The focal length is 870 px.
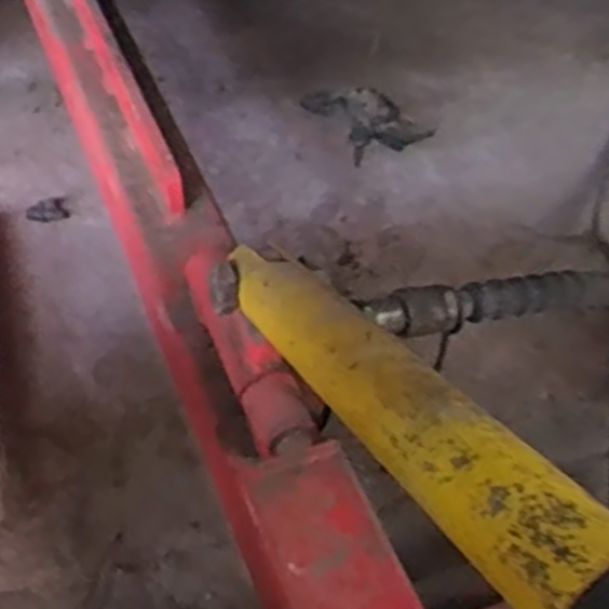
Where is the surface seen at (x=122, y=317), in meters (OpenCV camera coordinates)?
(-0.216, 0.016, 1.020)

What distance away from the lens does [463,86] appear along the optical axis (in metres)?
1.354

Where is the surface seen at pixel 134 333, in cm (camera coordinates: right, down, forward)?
(-19.9, 3.4, 100.8)

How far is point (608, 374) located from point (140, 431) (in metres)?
0.521

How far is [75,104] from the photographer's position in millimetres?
1012

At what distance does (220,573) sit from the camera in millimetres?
823

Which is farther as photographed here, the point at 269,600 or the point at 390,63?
the point at 390,63

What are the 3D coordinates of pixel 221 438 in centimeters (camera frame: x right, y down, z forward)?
(-6.7, 10.9, 69.7)

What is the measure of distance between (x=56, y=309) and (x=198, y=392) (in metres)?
0.345

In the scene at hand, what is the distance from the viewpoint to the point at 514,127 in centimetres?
130.1

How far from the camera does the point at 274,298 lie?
1.877 feet

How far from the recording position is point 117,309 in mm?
1027

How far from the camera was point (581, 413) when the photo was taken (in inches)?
37.72

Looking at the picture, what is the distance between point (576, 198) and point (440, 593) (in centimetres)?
68.1

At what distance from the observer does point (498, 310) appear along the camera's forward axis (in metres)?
0.616

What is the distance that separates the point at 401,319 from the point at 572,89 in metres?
0.920

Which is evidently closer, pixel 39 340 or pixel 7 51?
pixel 39 340

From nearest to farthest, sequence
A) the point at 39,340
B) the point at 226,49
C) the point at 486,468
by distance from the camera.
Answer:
the point at 486,468 → the point at 39,340 → the point at 226,49

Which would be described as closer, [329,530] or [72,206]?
[329,530]

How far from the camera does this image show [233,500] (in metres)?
0.678

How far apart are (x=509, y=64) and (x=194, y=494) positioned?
88.7 centimetres

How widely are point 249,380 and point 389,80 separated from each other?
2.588 ft

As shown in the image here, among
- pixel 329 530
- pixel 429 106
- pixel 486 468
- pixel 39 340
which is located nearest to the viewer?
pixel 486 468
